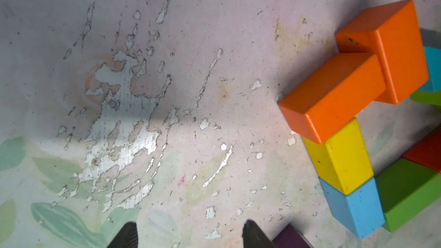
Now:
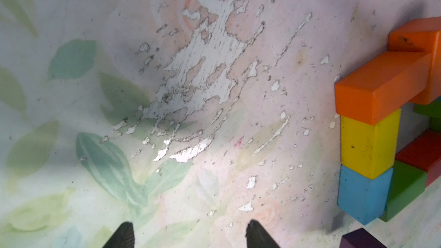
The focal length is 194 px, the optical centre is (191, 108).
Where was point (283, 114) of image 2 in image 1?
[223, 146]
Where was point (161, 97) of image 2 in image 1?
[90, 162]
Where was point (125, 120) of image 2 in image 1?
[66, 186]
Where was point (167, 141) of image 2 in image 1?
[109, 195]
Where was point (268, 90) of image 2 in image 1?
[197, 130]
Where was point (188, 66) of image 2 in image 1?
[106, 132]
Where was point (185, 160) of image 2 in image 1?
[132, 206]
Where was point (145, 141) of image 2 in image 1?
[89, 199]
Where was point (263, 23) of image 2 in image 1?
[169, 75]
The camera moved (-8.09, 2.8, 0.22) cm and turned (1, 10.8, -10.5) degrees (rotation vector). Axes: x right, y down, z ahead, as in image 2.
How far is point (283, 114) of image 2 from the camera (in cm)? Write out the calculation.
Same point in image 1: (223, 146)
Lens distortion: small
With the camera's turn undone = (223, 146) rotated by (-1, -10.8, 10.5) degrees = (179, 151)
Parallax in x = 179 - 283 = -104 px
Pixels from centre = 179 - 191 = -12 px
Depth = (focal length × move right - pixels from centre × move ahead) / parallax = (194 × (-8.09) - (-12) × 0.22) / (-104) = (-1569.46 - (-2.64)) / (-104) = -1566.82 / (-104) = 15.1 cm
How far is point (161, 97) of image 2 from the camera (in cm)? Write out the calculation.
Same point in image 1: (90, 162)
Lens distortion: small
With the camera's turn undone = (90, 162) rotated by (-1, -10.8, 10.5) degrees = (27, 148)
Parallax in x = 27 - 161 = -134 px
Pixels from centre = 27 - 191 = -164 px
Depth = (focal length × move right - pixels from centre × move ahead) / parallax = (194 × (-8.09) - (-164) × 0.22) / (-134) = (-1569.46 - (-36.08)) / (-134) = -1533.38 / (-134) = 11.4 cm
